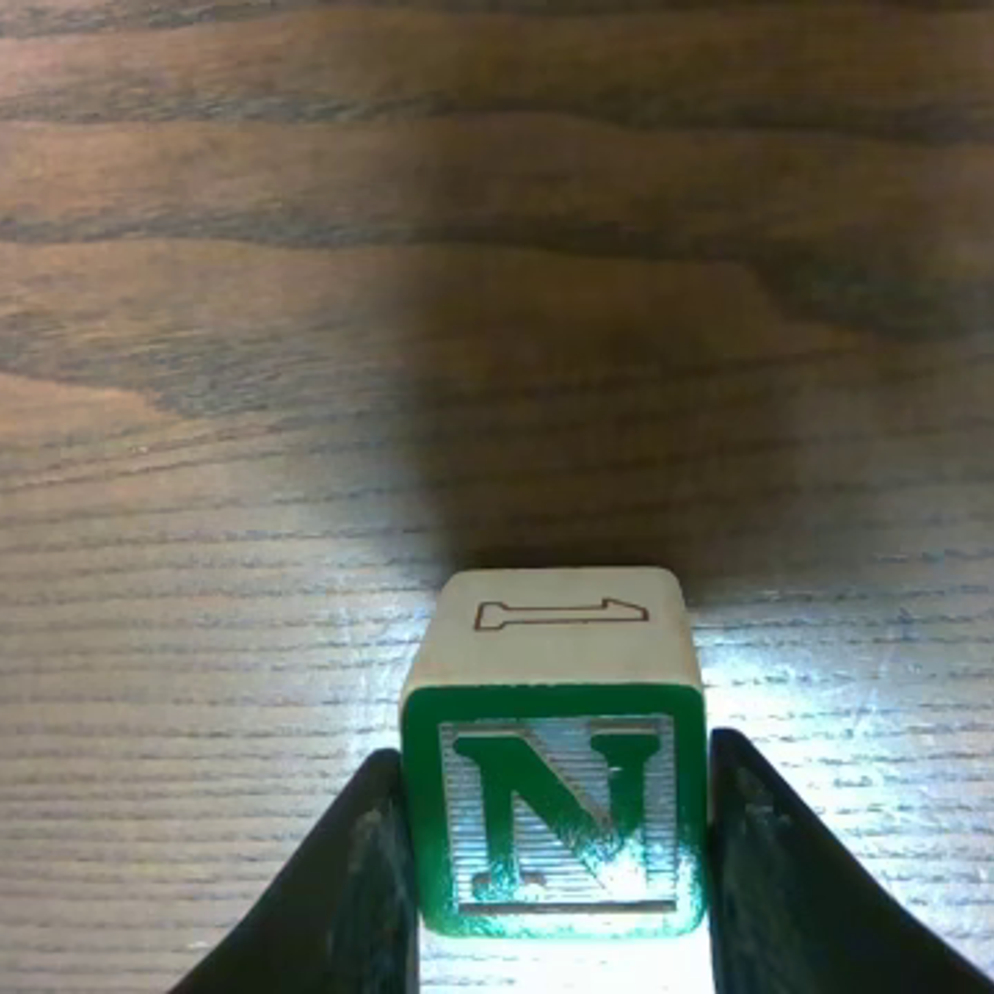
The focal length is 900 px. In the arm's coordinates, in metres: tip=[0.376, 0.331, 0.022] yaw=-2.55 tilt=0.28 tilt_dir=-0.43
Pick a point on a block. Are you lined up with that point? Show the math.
Block: pixel (550, 702)
Going straight down, the gripper lands at: (535, 821)
Offset right in the image ≈ 0.002 m
Offset up in the image ≈ 0.014 m
Image right, in the arm's axes = (cos(yaw), sin(yaw)) = (cos(-2.55), sin(-2.55)) = (-0.830, -0.558)
Image up, in the arm's axes = (-sin(yaw), cos(yaw)) = (0.558, -0.830)
Move = offset right · image right + offset up · image up = 0.002 · (-0.830, -0.558) + 0.014 · (0.558, -0.830) = (0.006, -0.013) m
Target = tip + move = (0.376, 0.331) + (0.006, -0.013) = (0.382, 0.318) m
Distance to move = √(0.006² + (-0.013)²) = 0.014 m
Lined up (within 0.02 m)? 0.014 < 0.02, so yes
